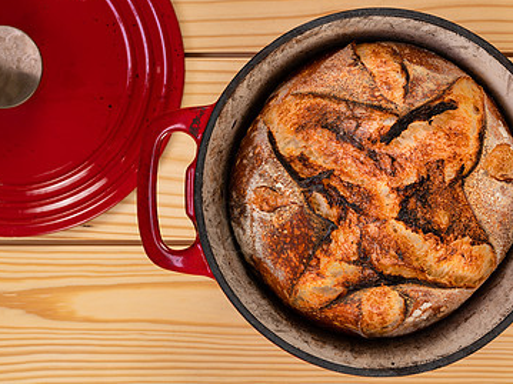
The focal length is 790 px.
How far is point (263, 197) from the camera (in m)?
0.554
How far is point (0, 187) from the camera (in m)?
0.692
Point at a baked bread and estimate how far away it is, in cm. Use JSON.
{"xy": [377, 189], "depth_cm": 53.8}
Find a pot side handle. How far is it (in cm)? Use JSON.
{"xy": [149, 190], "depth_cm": 58.1}
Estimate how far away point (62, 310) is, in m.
0.701
